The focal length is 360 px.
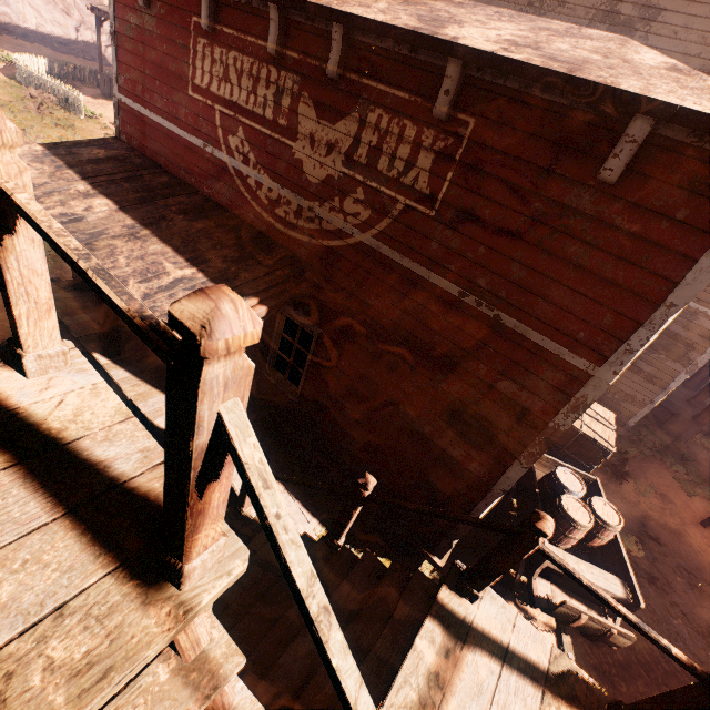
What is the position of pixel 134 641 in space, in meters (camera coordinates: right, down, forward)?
(-0.72, 0.94, 1.16)

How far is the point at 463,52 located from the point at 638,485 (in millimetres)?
12728

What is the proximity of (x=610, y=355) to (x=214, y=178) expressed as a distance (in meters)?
6.53

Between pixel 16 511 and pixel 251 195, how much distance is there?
557 cm

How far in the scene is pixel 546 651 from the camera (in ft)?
9.69

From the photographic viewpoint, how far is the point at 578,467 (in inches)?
365

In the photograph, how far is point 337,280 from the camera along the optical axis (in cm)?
533

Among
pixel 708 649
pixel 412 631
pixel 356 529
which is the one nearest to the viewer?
pixel 412 631

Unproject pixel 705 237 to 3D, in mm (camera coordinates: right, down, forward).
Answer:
(2908, -972, 2949)

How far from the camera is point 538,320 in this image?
388cm

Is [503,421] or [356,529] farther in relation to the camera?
[356,529]

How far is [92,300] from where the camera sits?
8.20 m

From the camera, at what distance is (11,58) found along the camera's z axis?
19.7 metres

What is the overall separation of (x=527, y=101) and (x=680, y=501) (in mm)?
13203

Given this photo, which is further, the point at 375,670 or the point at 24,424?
the point at 375,670

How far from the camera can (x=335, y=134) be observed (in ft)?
15.3

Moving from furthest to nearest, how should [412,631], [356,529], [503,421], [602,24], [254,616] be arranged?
[602,24], [356,529], [503,421], [254,616], [412,631]

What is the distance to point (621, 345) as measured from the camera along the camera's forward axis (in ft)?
11.5

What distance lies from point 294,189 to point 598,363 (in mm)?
4580

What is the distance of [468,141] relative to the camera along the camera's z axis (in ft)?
12.3

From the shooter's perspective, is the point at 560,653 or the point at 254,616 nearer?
the point at 560,653

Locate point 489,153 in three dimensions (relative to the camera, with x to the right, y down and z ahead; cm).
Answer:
(140, -209, 368)

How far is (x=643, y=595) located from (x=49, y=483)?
1100 cm
